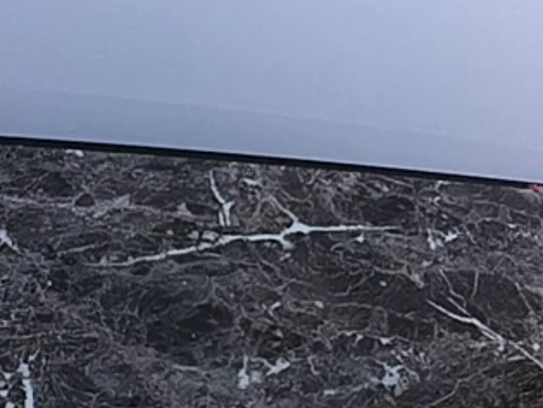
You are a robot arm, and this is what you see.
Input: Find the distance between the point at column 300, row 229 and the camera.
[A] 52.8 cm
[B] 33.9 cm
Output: A
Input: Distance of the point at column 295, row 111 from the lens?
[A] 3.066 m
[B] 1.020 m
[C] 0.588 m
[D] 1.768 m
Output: C
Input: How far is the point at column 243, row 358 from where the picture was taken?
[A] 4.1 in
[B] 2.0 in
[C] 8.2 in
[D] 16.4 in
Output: D
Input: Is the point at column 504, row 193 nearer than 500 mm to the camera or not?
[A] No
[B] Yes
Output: A
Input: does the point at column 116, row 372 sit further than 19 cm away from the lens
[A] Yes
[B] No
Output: A
